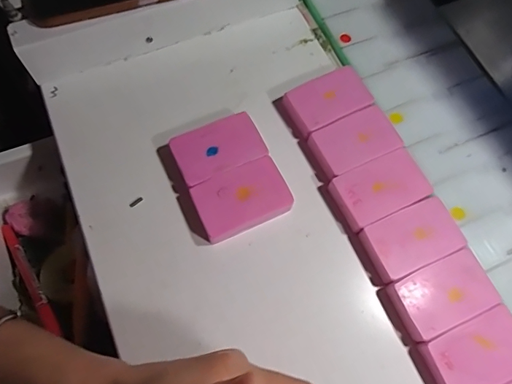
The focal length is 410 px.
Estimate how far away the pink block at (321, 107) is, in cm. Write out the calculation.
Opposite edges: (286, 120), (362, 81)
True size ≈ 7.4 cm
Size in the image = √((362 - 286)² + (120 - 81)²) = 85 px
Distance = focal length × true size / size in the image = 410 × 7.4 / 85 = 35.7 cm
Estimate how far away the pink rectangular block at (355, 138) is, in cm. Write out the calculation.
Opposite edges: (313, 161), (392, 124)
True size ≈ 7.2 cm
Size in the image = √((392 - 313)² + (161 - 124)²) = 87 px
Distance = focal length × true size / size in the image = 410 × 7.2 / 87 = 33.9 cm
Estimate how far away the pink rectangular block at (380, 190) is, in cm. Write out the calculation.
Opposite edges: (338, 208), (419, 168)
True size ≈ 7.1 cm
Size in the image = √((419 - 338)² + (208 - 168)²) = 90 px
Distance = focal length × true size / size in the image = 410 × 7.1 / 90 = 32.3 cm
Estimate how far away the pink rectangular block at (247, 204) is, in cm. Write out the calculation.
Opposite edges: (198, 217), (284, 179)
True size ≈ 7.3 cm
Size in the image = √((284 - 198)² + (217 - 179)²) = 94 px
Distance = focal length × true size / size in the image = 410 × 7.3 / 94 = 31.8 cm
